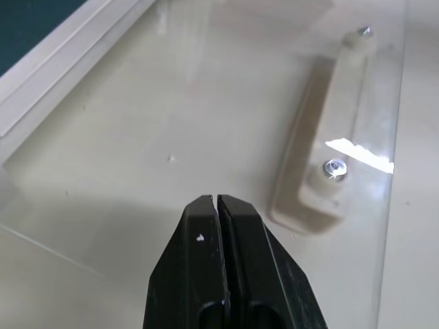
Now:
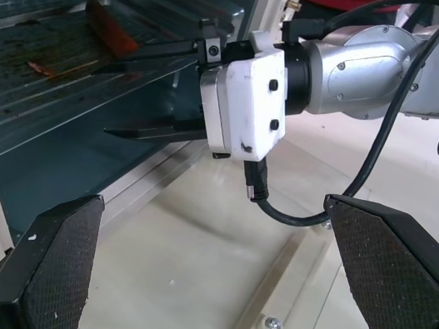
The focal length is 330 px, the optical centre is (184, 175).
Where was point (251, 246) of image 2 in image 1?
[264, 89]
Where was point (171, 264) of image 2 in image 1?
[161, 138]
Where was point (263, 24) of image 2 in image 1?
out of view
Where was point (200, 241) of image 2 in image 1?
[193, 100]
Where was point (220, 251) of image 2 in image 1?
[224, 106]
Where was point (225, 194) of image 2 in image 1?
[210, 36]
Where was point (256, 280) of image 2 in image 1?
[283, 129]
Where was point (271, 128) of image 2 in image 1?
out of view
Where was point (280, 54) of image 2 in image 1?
out of view
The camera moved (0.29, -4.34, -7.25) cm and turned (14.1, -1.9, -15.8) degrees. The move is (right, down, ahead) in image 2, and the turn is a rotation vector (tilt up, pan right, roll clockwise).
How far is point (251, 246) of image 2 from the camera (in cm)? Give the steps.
Same point in image 1: (264, 89)
Lens distortion: small
Without the rotation = (264, 89) rotated by (-14.1, 1.9, 15.8) degrees = (283, 197)
Disparity in y = 197 − 246 = -49 px
Pixels from centre = 197 − 175 = 22 px
Depth = (focal length × move down − pixels from centre × move ahead) ÷ disparity = (330 × (-4.34) − 22 × (-7.25)) ÷ (-49) = (-1432.2 − (-159.5)) ÷ (-49) = -1272.7 ÷ (-49) = 26.0 cm
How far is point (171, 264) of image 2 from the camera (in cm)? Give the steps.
Same point in image 1: (161, 138)
Lens distortion: small
Without the rotation = (161, 138) rotated by (-14.1, 1.9, 15.8) degrees = (172, 215)
Disparity in y = 215 − 264 = -49 px
Pixels from centre = 215 − 175 = 40 px
Depth = (focal length × move down − pixels from centre × move ahead) ÷ disparity = (330 × (-4.34) − 40 × (-7.25)) ÷ (-49) = (-1432.2 − (-290)) ÷ (-49) = -1142.2 ÷ (-49) = 23.3 cm
